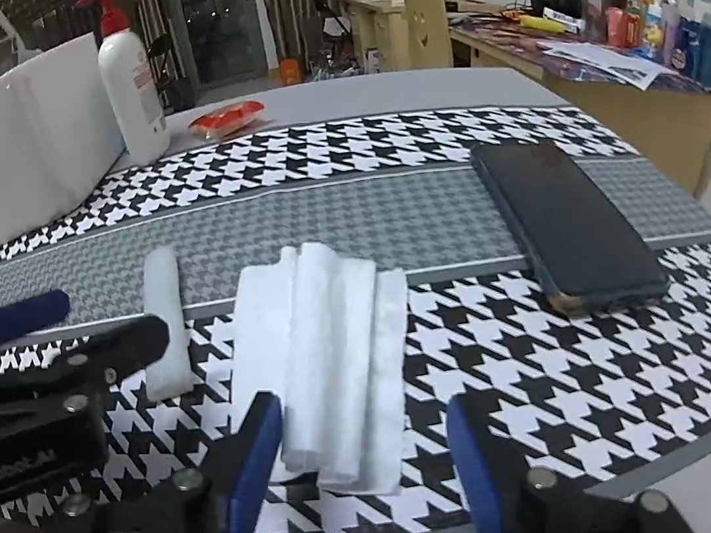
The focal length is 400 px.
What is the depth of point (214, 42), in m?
3.10
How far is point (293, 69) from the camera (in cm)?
291.2
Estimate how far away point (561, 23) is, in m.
0.81
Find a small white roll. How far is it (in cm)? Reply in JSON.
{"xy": [167, 376], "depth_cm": 16.3}
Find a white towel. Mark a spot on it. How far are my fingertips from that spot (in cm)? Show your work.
Where the fingertips would meet: pixel (366, 408), depth: about 12.9 cm
White towel: pixel (320, 326), depth: about 15.7 cm
Forward = object depth - fingertip depth = 15.7 - 12.9 = 2.8 cm
Right of the fingertips: about -1.8 cm
Down from the fingertips: about -2.5 cm
Distance = sqrt(forward^2 + right^2 + down^2) = sqrt(2.8^2 + (-1.8)^2 + (-2.5)^2) = 4.2 cm
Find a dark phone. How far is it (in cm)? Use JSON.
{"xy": [590, 261], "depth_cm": 18.1}
